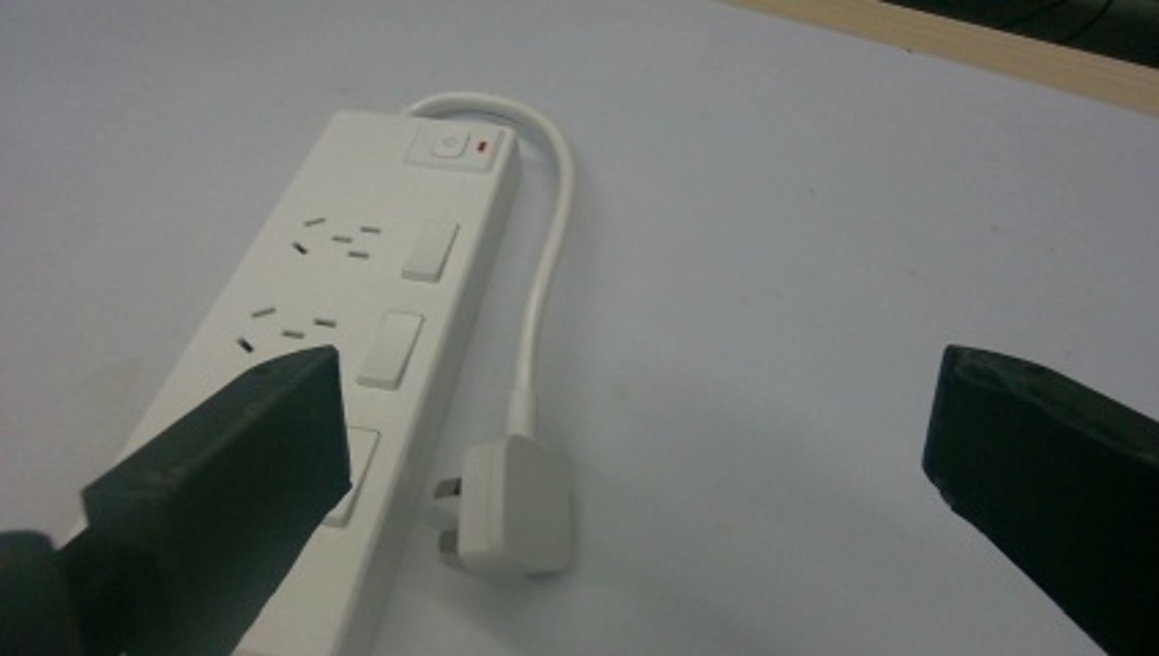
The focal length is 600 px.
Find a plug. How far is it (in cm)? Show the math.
Location: (509, 539)
Edges: (502, 441), (502, 572)
Apparent size = 572 - 441 = 131 px
Actual size ≈ 3.5 cm
Distance from the camera = focal length × actual size / apparent size = 600 × 3.5 / 131 = 16.0 cm
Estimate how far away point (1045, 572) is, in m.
0.073
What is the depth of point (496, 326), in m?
0.233
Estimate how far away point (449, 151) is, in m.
0.250
